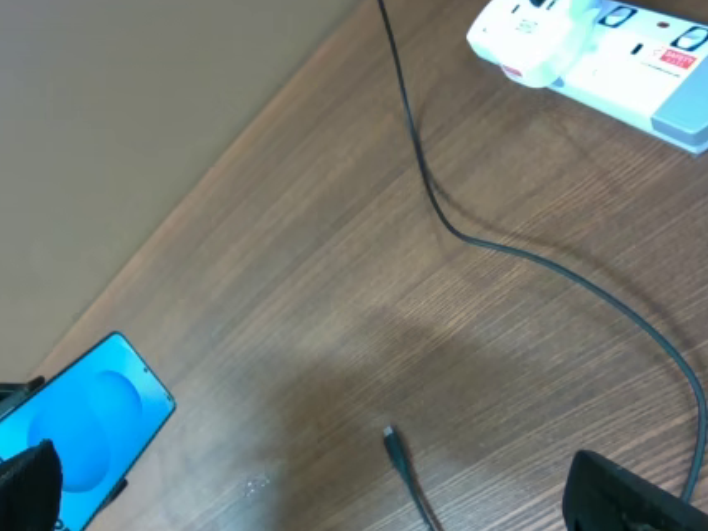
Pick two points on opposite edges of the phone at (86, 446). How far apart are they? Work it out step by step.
Physical size ~ 6.8 cm
Edge pixels: (30, 396), (121, 477)
Apparent size = sqrt((121 - 30)**2 + (477 - 396)**2) = 122 px
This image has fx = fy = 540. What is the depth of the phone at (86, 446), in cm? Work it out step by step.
Distance from the camera = focal length * physical size / apparent size = 540 * 6.8 / 122 = 30.1 cm
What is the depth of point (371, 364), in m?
0.43
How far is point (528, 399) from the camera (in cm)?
34.1
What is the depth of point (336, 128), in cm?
55.0
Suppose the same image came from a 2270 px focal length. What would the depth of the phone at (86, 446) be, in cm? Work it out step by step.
Distance from the camera = focal length * physical size / apparent size = 2270 * 6.8 / 122 = 126.5 cm
